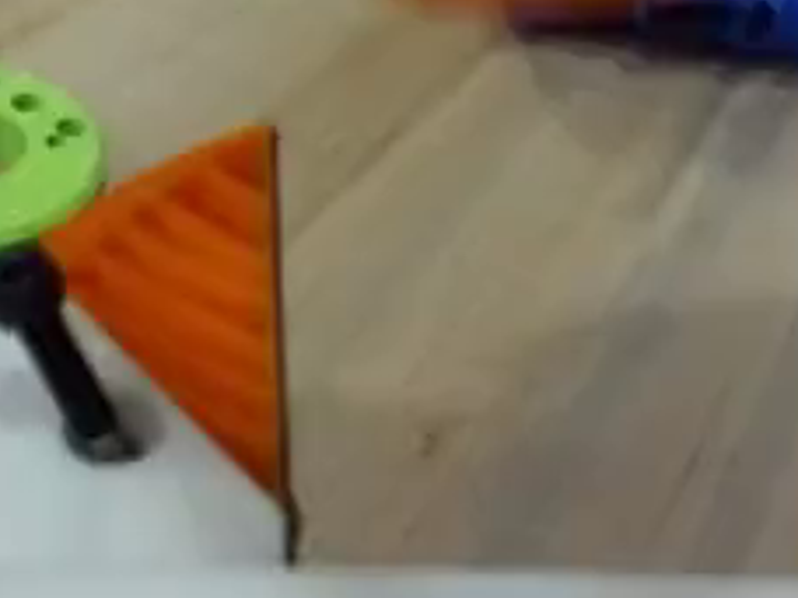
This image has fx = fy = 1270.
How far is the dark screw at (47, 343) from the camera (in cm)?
13.0
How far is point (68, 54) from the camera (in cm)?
48.0
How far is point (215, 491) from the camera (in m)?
0.129
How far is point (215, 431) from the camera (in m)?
0.140
